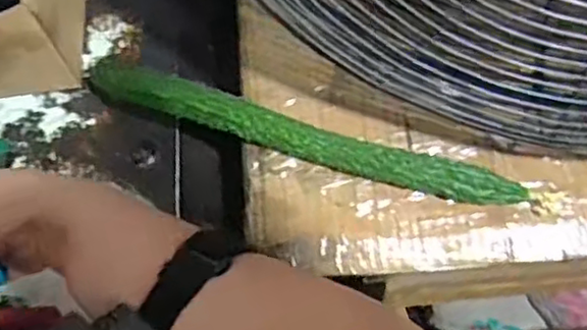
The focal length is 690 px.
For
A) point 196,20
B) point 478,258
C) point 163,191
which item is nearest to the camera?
point 478,258

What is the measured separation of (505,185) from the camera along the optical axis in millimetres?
432

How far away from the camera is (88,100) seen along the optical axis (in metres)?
0.559

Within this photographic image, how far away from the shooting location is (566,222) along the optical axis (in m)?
0.443

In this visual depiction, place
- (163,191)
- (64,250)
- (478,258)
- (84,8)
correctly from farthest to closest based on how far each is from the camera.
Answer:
(84,8) → (163,191) → (478,258) → (64,250)

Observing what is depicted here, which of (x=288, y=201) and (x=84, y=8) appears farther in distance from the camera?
(x=84, y=8)

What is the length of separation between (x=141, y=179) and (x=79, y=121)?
75 millimetres

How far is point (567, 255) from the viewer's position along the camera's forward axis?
443 millimetres

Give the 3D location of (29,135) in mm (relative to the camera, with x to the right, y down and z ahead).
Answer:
(-210, -23, 549)

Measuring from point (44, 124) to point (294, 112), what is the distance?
0.209m

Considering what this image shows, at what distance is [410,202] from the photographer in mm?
456

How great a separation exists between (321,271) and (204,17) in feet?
1.054

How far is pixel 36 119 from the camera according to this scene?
0.556 m

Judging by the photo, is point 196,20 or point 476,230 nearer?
point 476,230

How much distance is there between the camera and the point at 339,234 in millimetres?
453

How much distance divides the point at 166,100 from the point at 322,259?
0.514 feet

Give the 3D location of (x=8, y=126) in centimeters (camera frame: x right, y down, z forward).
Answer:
(-22.8, -3.1, 55.4)

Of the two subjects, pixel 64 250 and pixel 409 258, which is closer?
pixel 64 250

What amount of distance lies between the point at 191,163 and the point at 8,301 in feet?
0.534

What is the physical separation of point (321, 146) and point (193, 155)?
13.7cm

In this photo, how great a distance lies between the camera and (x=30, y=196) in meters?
0.370

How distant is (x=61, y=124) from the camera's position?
552 millimetres

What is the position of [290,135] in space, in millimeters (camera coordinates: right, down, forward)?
(-2, -20, 457)
